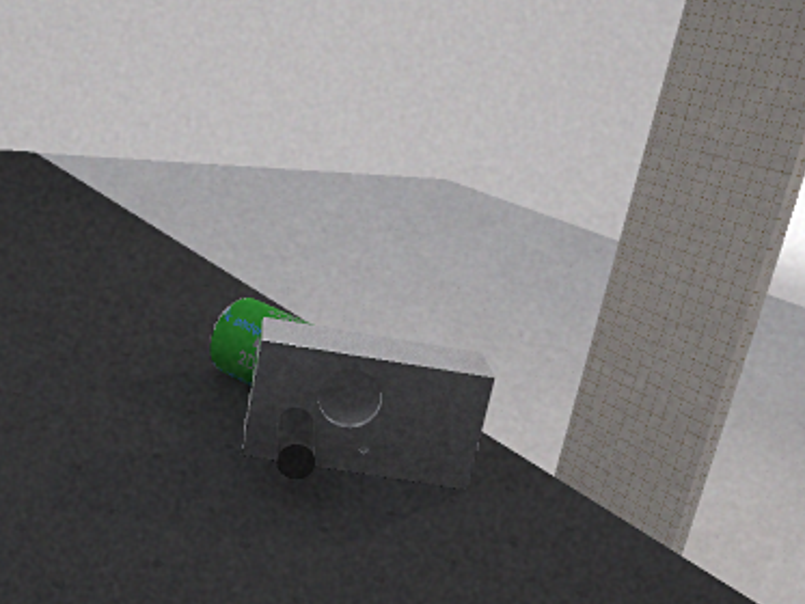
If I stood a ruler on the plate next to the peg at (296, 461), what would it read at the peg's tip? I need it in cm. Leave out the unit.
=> 5.7
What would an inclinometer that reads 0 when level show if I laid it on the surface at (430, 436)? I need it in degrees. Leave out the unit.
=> 90
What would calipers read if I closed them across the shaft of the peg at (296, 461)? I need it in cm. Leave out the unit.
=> 2.4
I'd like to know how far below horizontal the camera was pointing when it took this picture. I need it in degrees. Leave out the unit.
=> 16
